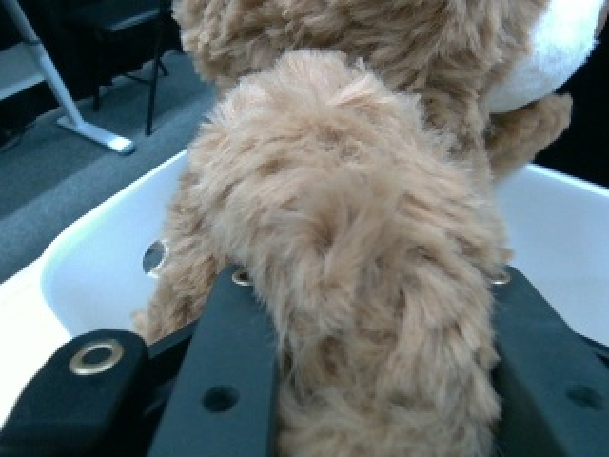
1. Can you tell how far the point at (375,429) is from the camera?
Roughly 61 mm
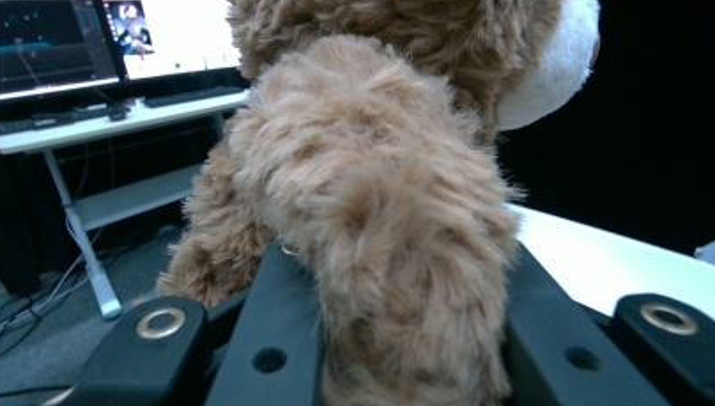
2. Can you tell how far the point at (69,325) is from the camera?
Roughly 1495 mm
